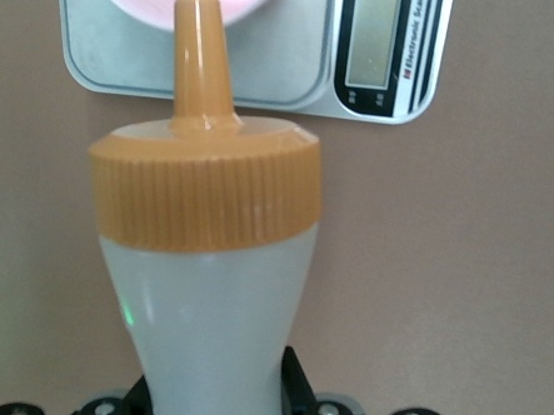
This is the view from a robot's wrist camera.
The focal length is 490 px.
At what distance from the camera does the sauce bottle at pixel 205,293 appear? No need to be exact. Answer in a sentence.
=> The sauce bottle at pixel 205,293 appears at a camera distance of 9 cm.
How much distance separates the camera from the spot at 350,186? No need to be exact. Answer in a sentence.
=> The spot at 350,186 is at a depth of 29 cm.
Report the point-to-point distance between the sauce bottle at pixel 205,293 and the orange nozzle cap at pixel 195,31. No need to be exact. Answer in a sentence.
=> Going straight from the sauce bottle at pixel 205,293 to the orange nozzle cap at pixel 195,31 covers 6 cm.
